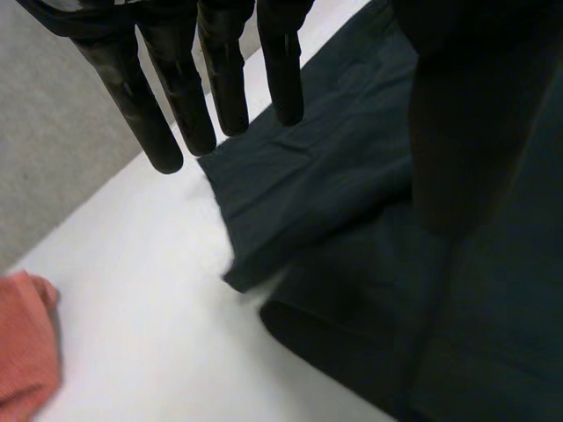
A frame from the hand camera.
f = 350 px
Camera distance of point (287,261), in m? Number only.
0.289
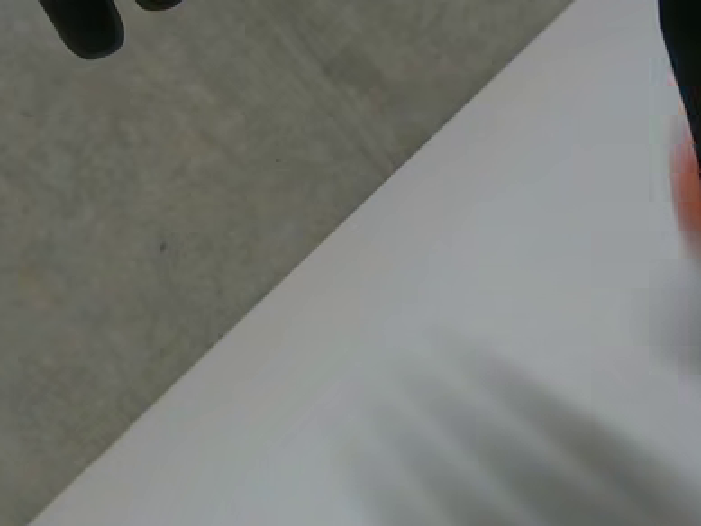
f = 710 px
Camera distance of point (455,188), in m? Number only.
0.557
